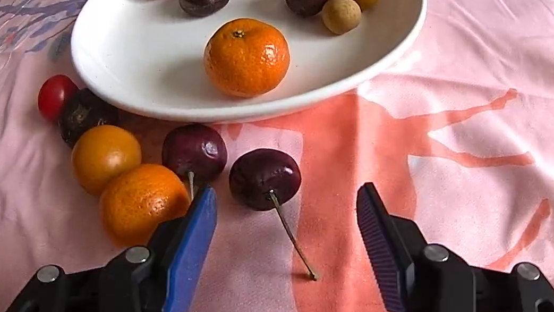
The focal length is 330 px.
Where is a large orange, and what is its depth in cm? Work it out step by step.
Location: (247, 55)
Opposite edges: (204, 57), (289, 57)
Apparent span = 289 - 204 = 85 px
Actual span ~ 4.4 cm
Distance from the camera = focal length * actual span / apparent span = 330 * 4.4 / 85 = 17.1 cm
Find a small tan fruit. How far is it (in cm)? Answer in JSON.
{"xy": [341, 14], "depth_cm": 20.0}
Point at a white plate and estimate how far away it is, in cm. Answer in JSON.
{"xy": [138, 50], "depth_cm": 21.6}
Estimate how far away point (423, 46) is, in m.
0.206
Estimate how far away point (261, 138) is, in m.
0.171
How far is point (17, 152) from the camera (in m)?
0.168
